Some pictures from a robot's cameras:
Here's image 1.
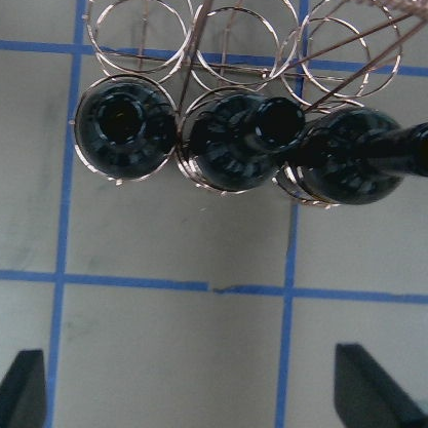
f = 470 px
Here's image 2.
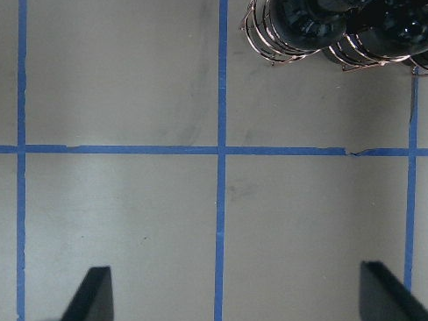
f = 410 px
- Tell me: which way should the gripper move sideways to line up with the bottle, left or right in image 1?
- Left.
